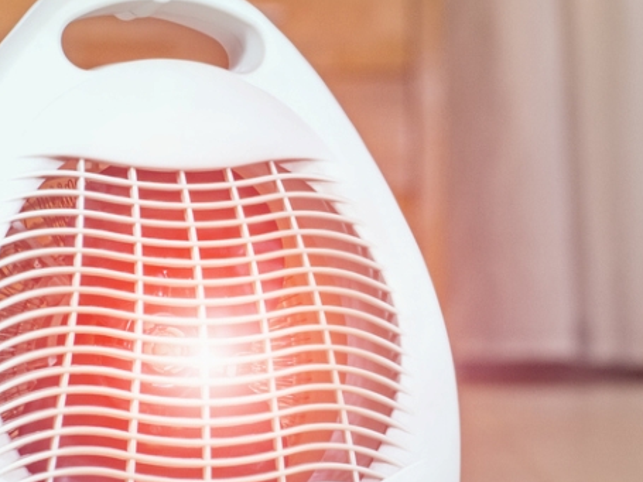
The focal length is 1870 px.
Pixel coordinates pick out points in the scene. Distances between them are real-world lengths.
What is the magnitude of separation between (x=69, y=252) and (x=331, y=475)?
0.44ft

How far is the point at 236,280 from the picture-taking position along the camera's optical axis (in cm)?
72

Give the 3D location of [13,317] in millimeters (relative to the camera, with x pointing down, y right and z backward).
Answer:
(28, -114, -709)

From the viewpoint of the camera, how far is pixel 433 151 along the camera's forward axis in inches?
110

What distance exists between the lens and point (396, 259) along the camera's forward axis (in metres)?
0.75

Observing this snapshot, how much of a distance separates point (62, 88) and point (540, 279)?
250 centimetres

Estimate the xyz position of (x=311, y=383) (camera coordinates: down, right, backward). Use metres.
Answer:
(0.06, 0.00, -0.73)

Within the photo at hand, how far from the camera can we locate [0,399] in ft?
2.34

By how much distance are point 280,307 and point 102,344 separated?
7 cm

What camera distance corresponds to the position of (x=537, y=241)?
3.19 m

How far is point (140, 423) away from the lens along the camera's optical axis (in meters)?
0.72

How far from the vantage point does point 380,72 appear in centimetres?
284

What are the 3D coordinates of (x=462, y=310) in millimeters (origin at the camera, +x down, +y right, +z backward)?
(120, 244, -3222)

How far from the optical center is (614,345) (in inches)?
125

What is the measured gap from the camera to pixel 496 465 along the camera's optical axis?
1726 millimetres

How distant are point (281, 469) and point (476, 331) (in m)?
2.50

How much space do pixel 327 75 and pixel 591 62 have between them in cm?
58

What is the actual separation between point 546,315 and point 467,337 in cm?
14
